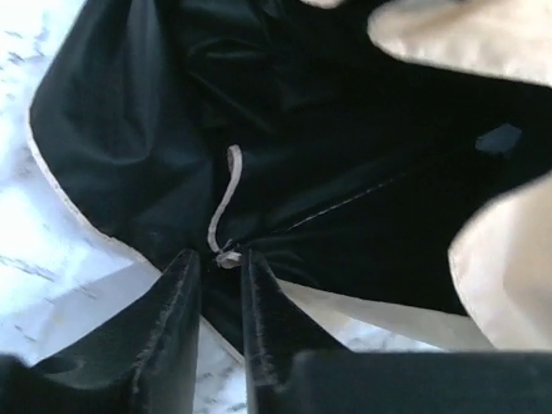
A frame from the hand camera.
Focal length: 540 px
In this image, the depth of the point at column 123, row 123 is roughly 5.4 inches.
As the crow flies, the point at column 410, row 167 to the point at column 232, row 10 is 2.4 inches.
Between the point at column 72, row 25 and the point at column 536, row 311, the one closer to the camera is the point at column 536, row 311.
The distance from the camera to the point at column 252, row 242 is 5.7 inches.
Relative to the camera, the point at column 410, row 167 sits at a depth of 5.6 inches.
